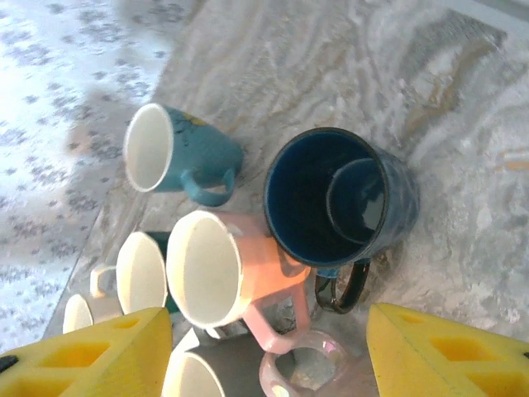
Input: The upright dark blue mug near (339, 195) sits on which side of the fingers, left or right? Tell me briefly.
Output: Right.
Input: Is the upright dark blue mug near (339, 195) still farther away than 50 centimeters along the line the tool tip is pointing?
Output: Nope.
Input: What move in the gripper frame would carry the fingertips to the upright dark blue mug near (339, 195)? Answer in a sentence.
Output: Move the gripper 6.4 centimeters to the right, 4.5 centimeters down and 18.5 centimeters forward.
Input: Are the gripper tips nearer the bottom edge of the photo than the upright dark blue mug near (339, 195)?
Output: Yep.
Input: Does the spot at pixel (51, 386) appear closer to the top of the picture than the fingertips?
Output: Nope.
